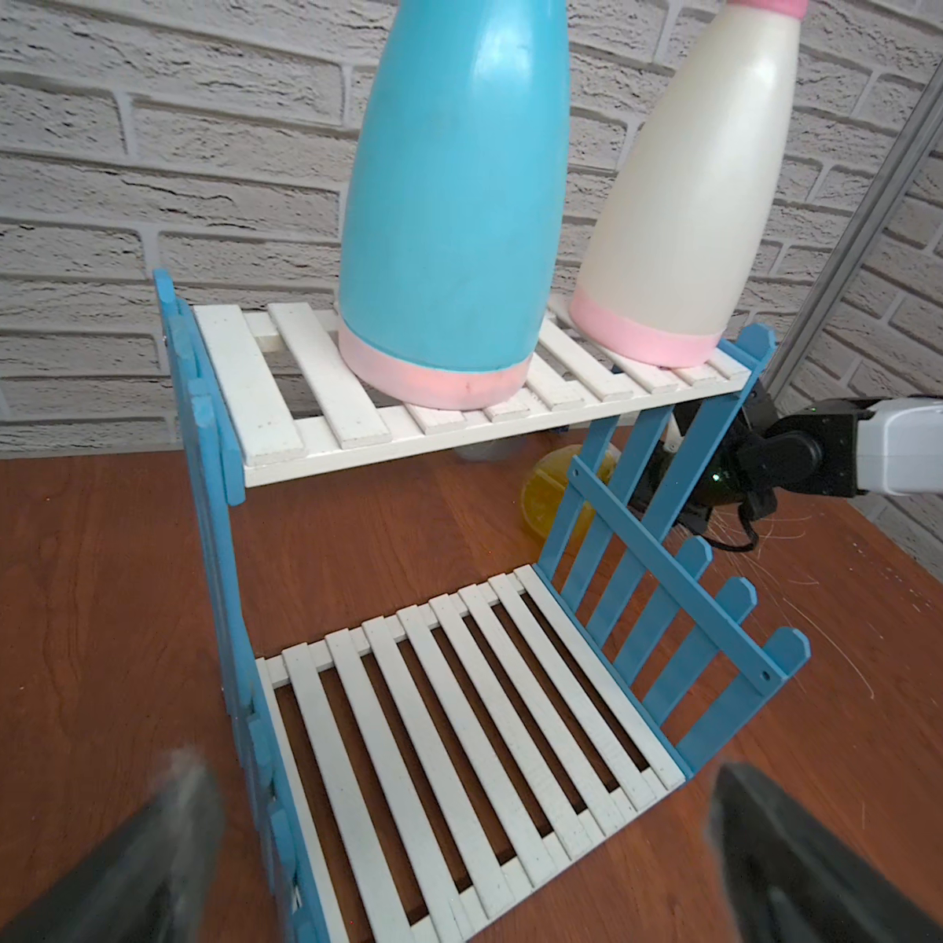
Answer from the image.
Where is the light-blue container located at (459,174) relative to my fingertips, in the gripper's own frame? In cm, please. It's 0.3 cm to the left, 9.5 cm up and 11.9 cm forward in the gripper's frame.
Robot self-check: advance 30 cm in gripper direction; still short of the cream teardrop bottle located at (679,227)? No
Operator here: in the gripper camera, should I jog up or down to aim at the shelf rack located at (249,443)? Nudge it up.
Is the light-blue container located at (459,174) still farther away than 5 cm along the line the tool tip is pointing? Yes
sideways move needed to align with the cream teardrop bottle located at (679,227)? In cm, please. Something like 9.5 cm to the right.
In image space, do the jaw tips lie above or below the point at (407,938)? In the photo, the jaw tips are above the point at (407,938).
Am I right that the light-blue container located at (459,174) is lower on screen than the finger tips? No.
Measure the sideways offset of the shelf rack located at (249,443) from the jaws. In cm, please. Just about 7.1 cm to the left.
